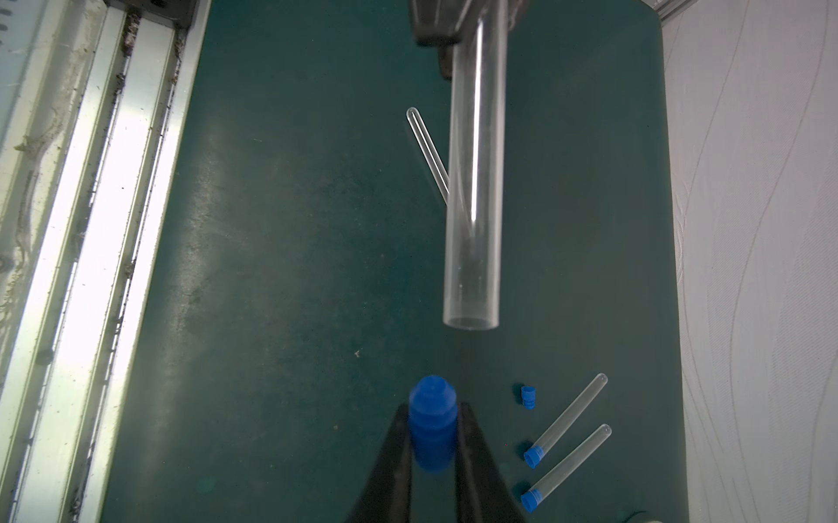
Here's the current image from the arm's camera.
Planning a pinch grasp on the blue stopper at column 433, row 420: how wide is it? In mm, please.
14 millimeters

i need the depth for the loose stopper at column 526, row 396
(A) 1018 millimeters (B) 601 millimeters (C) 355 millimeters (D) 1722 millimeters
C

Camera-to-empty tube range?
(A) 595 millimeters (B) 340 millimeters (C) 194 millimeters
B

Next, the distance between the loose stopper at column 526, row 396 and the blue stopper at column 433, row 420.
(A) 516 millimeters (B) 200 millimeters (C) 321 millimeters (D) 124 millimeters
C

